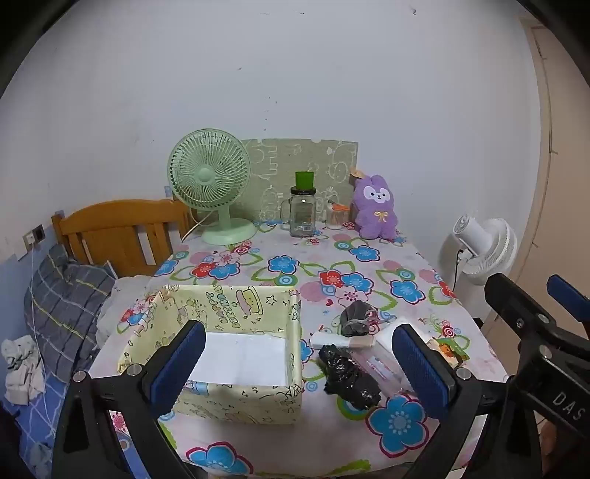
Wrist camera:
[INFO] more remote of the point at (x=252, y=198) and the point at (x=391, y=291): The point at (x=252, y=198).
[INFO] depth of the point at (x=468, y=300): 40.5 inches.
[INFO] camera depth of the point at (x=149, y=312): 9.5 inches.
[INFO] depth of the point at (x=205, y=109): 22.8 inches.
[INFO] the point at (x=260, y=451) observed depth: 7.2 inches.
[INFO] true distance the point at (x=468, y=300) to the point at (x=121, y=306): 62.4 inches.
[INFO] the point at (x=121, y=306) distance from viewpoint: 18.6 inches.
[INFO] the point at (x=205, y=109) ↔ the point at (x=149, y=312) distance: 25.9 inches.
